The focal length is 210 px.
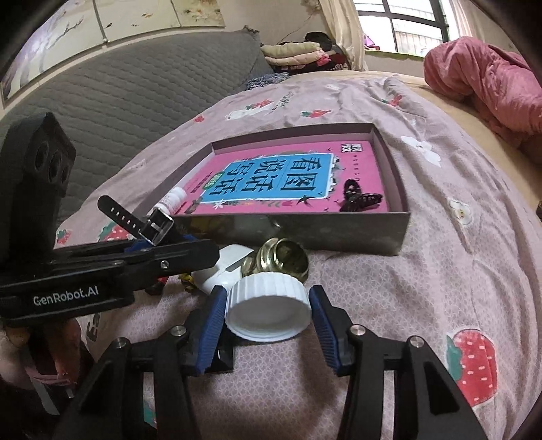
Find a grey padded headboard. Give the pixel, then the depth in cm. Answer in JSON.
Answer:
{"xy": [136, 88], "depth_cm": 56.1}

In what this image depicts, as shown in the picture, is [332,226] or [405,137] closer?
[332,226]

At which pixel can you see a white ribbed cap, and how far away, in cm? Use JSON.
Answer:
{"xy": [268, 311], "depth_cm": 10.8}

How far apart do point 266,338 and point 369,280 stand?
0.079m

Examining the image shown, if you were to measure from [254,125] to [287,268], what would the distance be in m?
0.441

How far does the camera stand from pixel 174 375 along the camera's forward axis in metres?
0.052

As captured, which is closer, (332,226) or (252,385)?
(252,385)

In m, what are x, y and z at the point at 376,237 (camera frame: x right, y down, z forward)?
(0.077, 0.001, 0.136)

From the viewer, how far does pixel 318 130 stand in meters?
0.299

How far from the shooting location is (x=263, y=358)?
0.393 feet

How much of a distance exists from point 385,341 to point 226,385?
0.101m

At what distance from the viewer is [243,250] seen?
16.5cm

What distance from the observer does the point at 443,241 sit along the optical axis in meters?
0.125

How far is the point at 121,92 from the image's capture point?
0.512 meters

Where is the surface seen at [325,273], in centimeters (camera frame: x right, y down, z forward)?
(4.1, 2.7, 14.8)

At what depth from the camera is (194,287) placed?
0.178 meters

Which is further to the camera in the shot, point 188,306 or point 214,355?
point 188,306

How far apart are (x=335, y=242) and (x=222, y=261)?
0.087 m

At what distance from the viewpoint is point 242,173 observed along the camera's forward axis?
0.288 m
